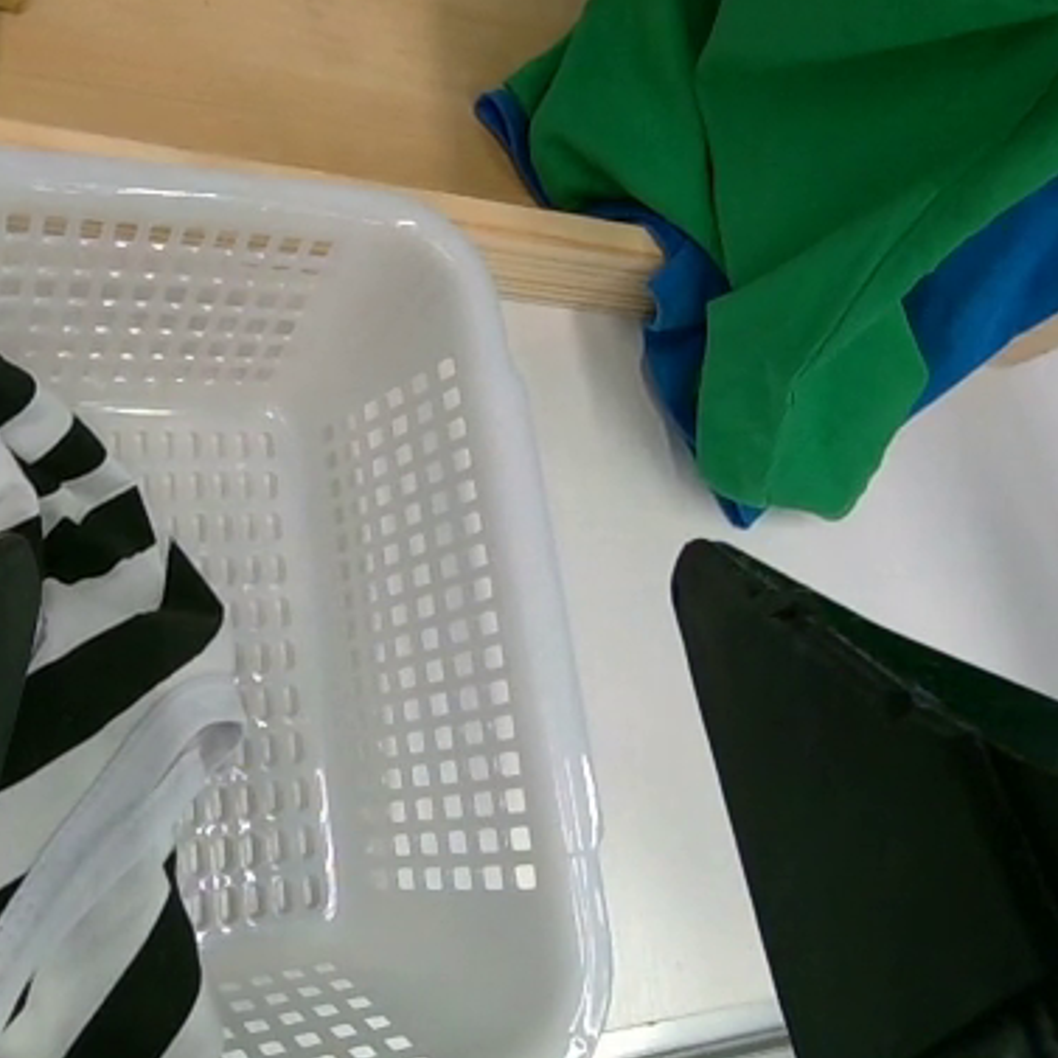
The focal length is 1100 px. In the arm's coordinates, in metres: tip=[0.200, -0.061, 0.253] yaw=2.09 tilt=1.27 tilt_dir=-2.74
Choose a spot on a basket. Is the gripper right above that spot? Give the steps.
Basket: pixel (458, 545)
Where the gripper would land: (156, 687)
Error right in the picture ~ 0.097 m
Error up in the picture ~ 0.053 m
Picture right, in the arm's axes = (cos(yaw), sin(yaw)) = (cos(2.09), sin(2.09)) = (-0.496, 0.868)
Picture up, in the arm's axes = (-sin(yaw), cos(yaw)) = (-0.868, -0.496)
Move = error right * picture right + error up * picture up = 0.097 * (-0.496, 0.868) + 0.053 * (-0.868, -0.496) = (-0.094, 0.058) m
Goal = tip + move = (0.200, -0.061) + (-0.094, 0.058) = (0.106, -0.003) m
Length of the move = sqrt((-0.094)**2 + 0.058**2) = 0.110 m
Lined up (within 0.02 m)? 0.110 >= 0.02, so no
